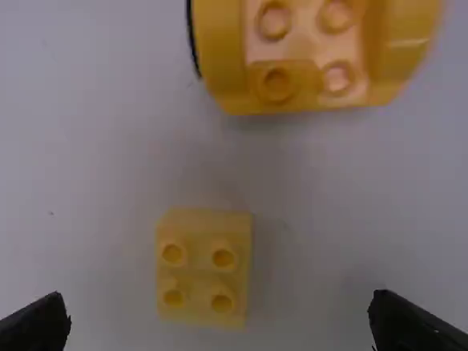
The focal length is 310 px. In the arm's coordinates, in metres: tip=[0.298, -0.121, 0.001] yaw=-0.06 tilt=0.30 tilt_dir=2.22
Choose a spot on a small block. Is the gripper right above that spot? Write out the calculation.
Small block: pixel (197, 276)
Where the gripper would land: (225, 293)
Gap right in the picture: about -0.009 m
Gap up in the picture: about 0.004 m
Picture right, in the arm's axes = (cos(yaw), sin(yaw)) = (cos(-0.06), sin(-0.06)) = (0.998, -0.060)
Picture up, in the arm's axes = (-sin(yaw), cos(yaw)) = (0.060, 0.998)
Move = gap right * picture right + gap up * picture up = -0.009 * (0.998, -0.060) + 0.004 * (0.060, 0.998) = (-0.009, 0.005) m
New position = tip + move = (0.298, -0.121) + (-0.009, 0.005) = (0.289, -0.116) m
Length of the move = sqrt((-0.009)^2 + 0.005^2) = 0.010 m
Lined up (within 0.02 m)? 0.010 < 0.02, so yes
